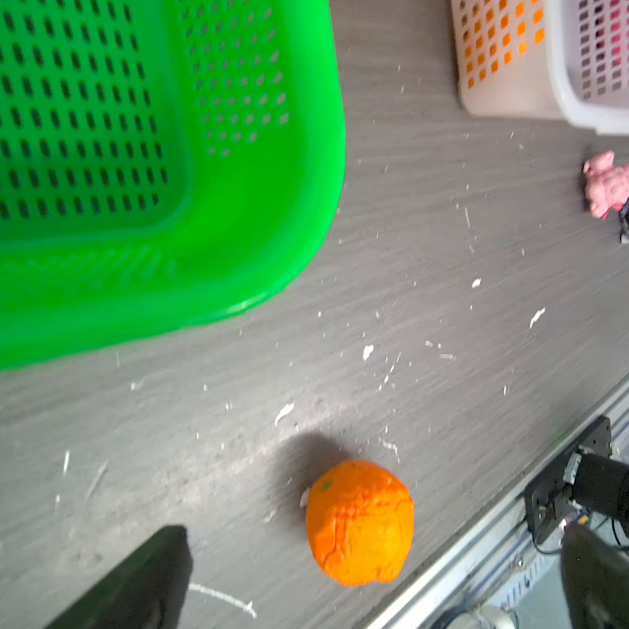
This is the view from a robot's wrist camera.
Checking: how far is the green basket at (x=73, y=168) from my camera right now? 17.7 cm
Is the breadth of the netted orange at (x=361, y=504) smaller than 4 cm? no
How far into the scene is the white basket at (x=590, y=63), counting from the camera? 41.5 cm
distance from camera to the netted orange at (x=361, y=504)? 22.8 cm
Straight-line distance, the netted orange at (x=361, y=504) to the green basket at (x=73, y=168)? 21.8 cm
